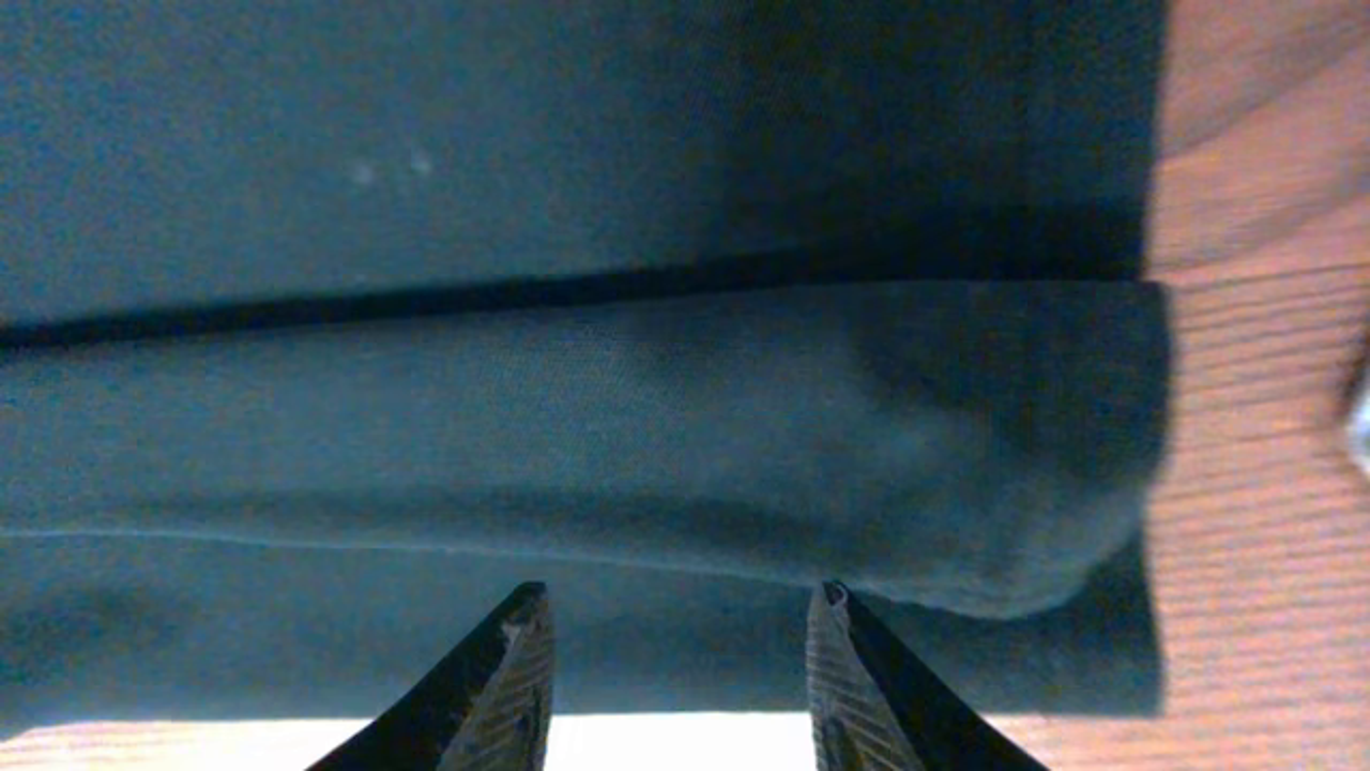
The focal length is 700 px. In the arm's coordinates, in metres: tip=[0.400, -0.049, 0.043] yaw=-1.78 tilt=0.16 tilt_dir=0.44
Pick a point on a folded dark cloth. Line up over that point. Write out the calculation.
Folded dark cloth: at (602, 431)
Where the gripper would land: (702, 485)
Gap right in the picture ~ -0.020 m
Gap up in the picture ~ 0.011 m
Picture right, in the arm's axes = (cos(yaw), sin(yaw)) = (cos(-1.78), sin(-1.78)) = (-0.208, -0.978)
Picture up, in the arm's axes = (-sin(yaw), cos(yaw)) = (0.978, -0.208)
Move = gap right * picture right + gap up * picture up = -0.020 * (-0.208, -0.978) + 0.011 * (0.978, -0.208) = (0.015, 0.017) m
New position = tip + move = (0.400, -0.049) + (0.015, 0.017) = (0.415, -0.032) m
Distance to move = sqrt(0.015**2 + 0.017**2) = 0.023 m
Lined up before the move (within 0.02 m)? 0.023 >= 0.02, so no
